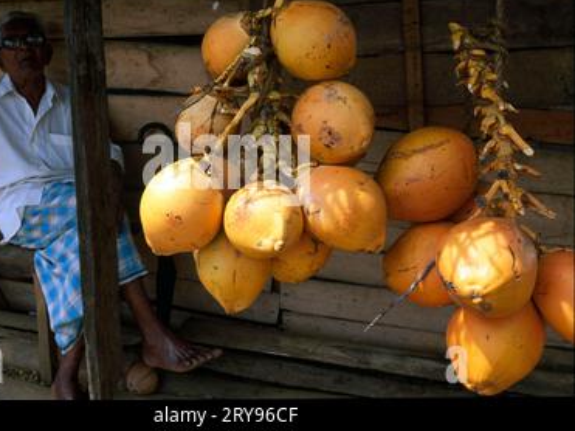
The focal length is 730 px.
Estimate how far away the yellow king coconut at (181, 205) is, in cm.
148.8
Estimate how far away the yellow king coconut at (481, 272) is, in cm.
133.6
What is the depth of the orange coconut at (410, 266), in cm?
158.4
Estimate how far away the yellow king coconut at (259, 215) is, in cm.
140.2
